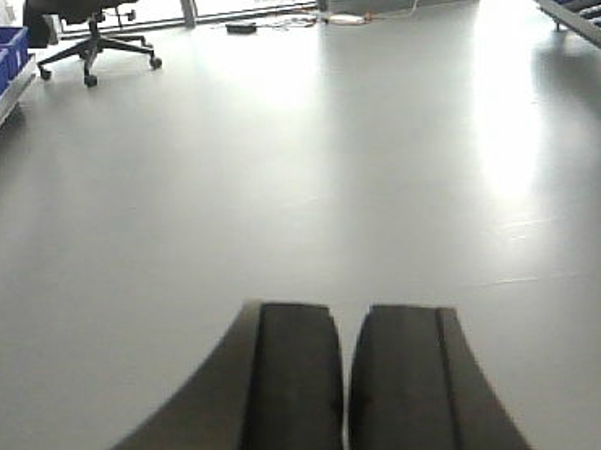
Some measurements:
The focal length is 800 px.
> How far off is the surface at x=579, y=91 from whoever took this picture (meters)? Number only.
3.01
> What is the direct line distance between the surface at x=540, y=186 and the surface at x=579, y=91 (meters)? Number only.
0.85
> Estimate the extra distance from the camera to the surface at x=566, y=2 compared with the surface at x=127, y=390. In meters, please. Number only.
1.71
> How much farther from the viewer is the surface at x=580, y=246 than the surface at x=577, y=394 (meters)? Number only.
0.47
